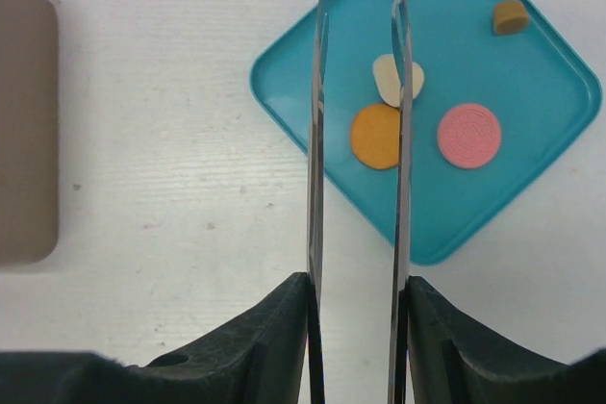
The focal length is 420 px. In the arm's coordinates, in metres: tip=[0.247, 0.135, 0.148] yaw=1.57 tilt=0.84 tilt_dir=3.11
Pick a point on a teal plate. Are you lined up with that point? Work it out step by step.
Teal plate: at (520, 74)
Going straight down, the gripper lands at: (349, 248)
Offset right in the image ≈ 0.121 m
Offset up in the image ≈ 0.124 m
Image right, in the arm's axes = (cos(yaw), sin(yaw)) = (cos(1.57), sin(1.57)) = (0.001, 1.000)
Image up, in the arm's axes = (-sin(yaw), cos(yaw)) = (-1.000, 0.001)
Move = offset right × image right + offset up × image up = 0.121 × (0.001, 1.000) + 0.124 × (-1.000, 0.001) = (-0.124, 0.121) m
Target = tip + move = (0.247, 0.135) + (-0.124, 0.121) = (0.123, 0.256) m
Distance to move = √((-0.124)² + 0.121²) = 0.173 m
Lined up (within 0.02 m)? 0.173 ≥ 0.02, so no
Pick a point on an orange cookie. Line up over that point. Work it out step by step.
Orange cookie: at (376, 122)
Going straight down, the gripper lands at: (349, 248)
Offset right in the image ≈ 0.018 m
Offset up in the image ≈ 0.086 m
Image right, in the arm's axes = (cos(yaw), sin(yaw)) = (cos(1.57), sin(1.57)) = (0.001, 1.000)
Image up, in the arm's axes = (-sin(yaw), cos(yaw)) = (-1.000, 0.001)
Move = offset right × image right + offset up × image up = 0.018 × (0.001, 1.000) + 0.086 × (-1.000, 0.001) = (-0.086, 0.018) m
Target = tip + move = (0.247, 0.135) + (-0.086, 0.018) = (0.161, 0.153) m
Distance to move = √((-0.086)² + 0.018²) = 0.088 m
Lined up before the move (within 0.02 m)? 0.088 ≥ 0.02, so no
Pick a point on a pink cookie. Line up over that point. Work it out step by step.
Pink cookie: at (469, 132)
Going straight down, the gripper lands at: (349, 248)
Offset right in the image ≈ 0.083 m
Offset up in the image ≈ 0.081 m
Image right, in the arm's axes = (cos(yaw), sin(yaw)) = (cos(1.57), sin(1.57)) = (0.001, 1.000)
Image up, in the arm's axes = (-sin(yaw), cos(yaw)) = (-1.000, 0.001)
Move = offset right × image right + offset up × image up = 0.083 × (0.001, 1.000) + 0.081 × (-1.000, 0.001) = (-0.081, 0.083) m
Target = tip + move = (0.247, 0.135) + (-0.081, 0.083) = (0.166, 0.218) m
Distance to move = √((-0.081)² + 0.083²) = 0.116 m
Lined up before the move (within 0.02 m)? 0.116 ≥ 0.02, so no
